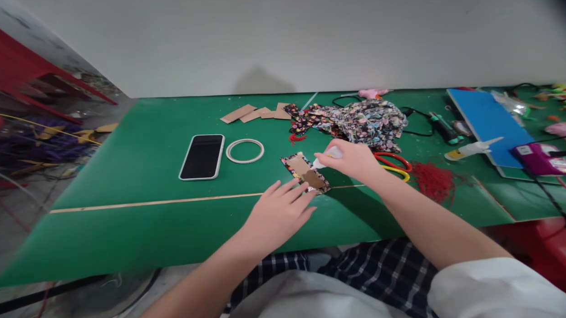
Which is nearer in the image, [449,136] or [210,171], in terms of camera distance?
[210,171]

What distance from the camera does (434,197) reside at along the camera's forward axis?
0.931 ft

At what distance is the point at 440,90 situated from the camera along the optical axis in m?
0.505

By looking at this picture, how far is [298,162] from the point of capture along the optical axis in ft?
1.099

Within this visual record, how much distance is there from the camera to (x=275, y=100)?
1.563 feet

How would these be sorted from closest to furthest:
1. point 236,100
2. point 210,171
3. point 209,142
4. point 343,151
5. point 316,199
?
point 343,151 → point 316,199 → point 210,171 → point 209,142 → point 236,100

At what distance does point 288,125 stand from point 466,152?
0.438m

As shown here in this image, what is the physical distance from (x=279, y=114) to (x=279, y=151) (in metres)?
0.173

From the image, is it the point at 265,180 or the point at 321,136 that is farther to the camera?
the point at 321,136

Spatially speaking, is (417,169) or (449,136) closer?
(417,169)

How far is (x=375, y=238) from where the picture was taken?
246 millimetres

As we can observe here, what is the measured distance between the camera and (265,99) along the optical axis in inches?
18.84

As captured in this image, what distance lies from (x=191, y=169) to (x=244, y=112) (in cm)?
25.8

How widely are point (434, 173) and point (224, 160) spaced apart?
0.488 meters

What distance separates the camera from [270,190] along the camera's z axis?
236mm

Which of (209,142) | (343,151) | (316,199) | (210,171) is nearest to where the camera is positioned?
(343,151)

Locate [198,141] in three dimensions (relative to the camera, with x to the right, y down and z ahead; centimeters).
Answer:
(-20.3, -5.5, 35.9)

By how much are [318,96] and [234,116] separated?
0.307 m

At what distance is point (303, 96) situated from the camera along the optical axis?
1.615 feet

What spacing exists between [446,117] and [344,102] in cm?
33.4

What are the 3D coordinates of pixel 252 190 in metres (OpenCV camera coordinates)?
(-0.060, 0.083, 0.293)

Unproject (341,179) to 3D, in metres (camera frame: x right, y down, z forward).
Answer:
(0.132, 0.060, 0.311)

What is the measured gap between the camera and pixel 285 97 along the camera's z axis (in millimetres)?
489
